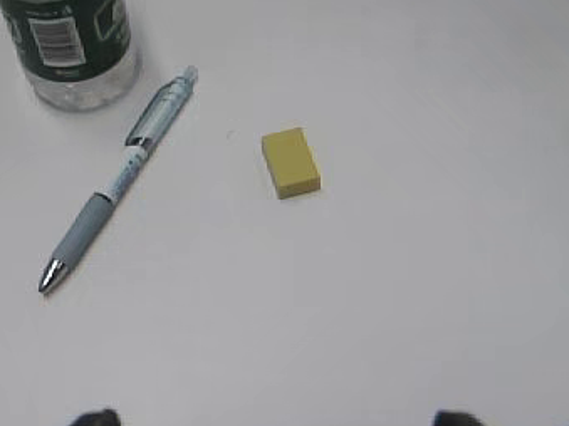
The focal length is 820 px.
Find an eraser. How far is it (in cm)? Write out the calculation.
Location: (289, 158)
Opposite edges: (281, 132), (301, 193)
Apparent size = √((301 - 281)² + (193 - 132)²) = 64 px
True size ≈ 3.3 cm
Distance = focal length · true size / apparent size = 820 · 3.3 / 64 = 42.3 cm
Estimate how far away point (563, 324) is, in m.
0.366
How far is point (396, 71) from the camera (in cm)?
44.2
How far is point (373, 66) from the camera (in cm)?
44.5
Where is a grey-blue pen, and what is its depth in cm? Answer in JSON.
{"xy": [170, 99], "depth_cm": 43.3}
